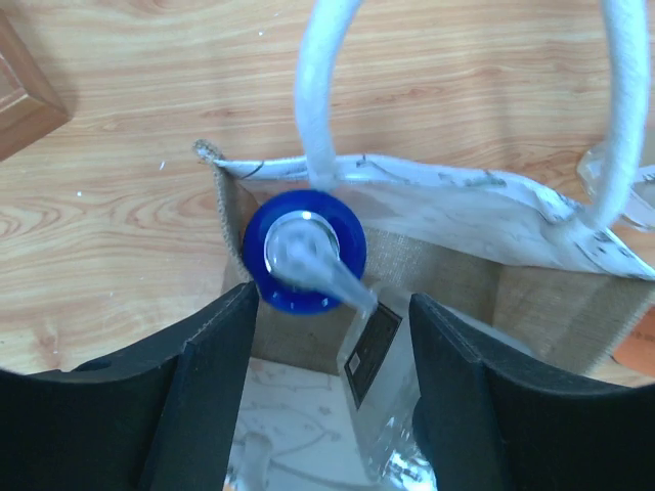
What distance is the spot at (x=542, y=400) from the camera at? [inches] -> 2.1 inches
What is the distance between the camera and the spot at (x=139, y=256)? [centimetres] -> 29.9 centimetres
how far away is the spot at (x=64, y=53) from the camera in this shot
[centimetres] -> 29.3 centimetres
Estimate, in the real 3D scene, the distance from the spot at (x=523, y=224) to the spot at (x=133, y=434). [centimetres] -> 19.0 centimetres
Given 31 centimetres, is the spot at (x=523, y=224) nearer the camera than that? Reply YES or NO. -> YES
